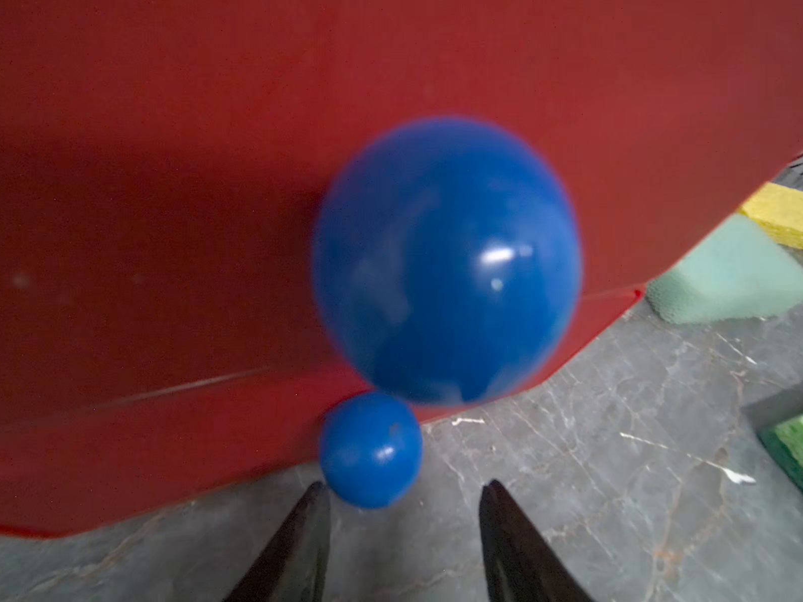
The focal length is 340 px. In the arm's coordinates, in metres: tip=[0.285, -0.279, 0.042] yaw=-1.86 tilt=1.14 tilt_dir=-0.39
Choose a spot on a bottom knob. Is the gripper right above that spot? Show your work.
Bottom knob: at (371, 450)
Spot straight below the gripper: (403, 493)
Offset right in the picture ≈ -0.011 m
Offset up in the picture ≈ 0.007 m
Picture right, in the arm's axes = (cos(yaw), sin(yaw)) = (cos(-1.86), sin(-1.86)) = (-0.285, -0.958)
Picture up, in the arm's axes = (-sin(yaw), cos(yaw)) = (0.958, -0.285)
Move = offset right × picture right + offset up × picture up = -0.011 × (-0.285, -0.958) + 0.007 × (0.958, -0.285) = (0.010, 0.009) m
New position = tip + move = (0.285, -0.279) + (0.010, 0.009) = (0.295, -0.270) m
Length of the move = √(0.010² + 0.009²) = 0.013 m
Lined up (within 0.02 m)? 0.013 < 0.02, so yes
